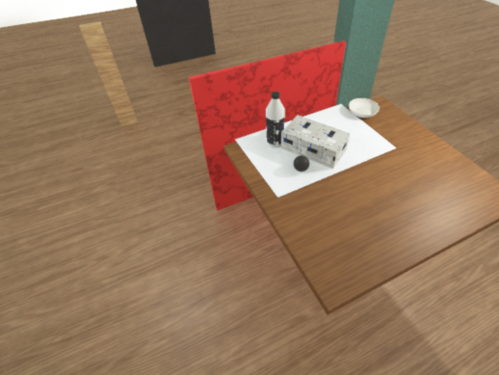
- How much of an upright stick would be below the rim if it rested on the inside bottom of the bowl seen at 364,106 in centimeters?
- 3.0 cm
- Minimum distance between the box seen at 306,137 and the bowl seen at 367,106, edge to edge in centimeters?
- 20.1 cm
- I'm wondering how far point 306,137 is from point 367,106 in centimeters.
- 43.0 cm
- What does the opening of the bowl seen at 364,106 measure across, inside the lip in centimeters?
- 12.4 cm
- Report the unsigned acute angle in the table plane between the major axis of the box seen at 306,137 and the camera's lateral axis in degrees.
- 34°
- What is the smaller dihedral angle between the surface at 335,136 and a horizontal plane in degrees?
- 0°
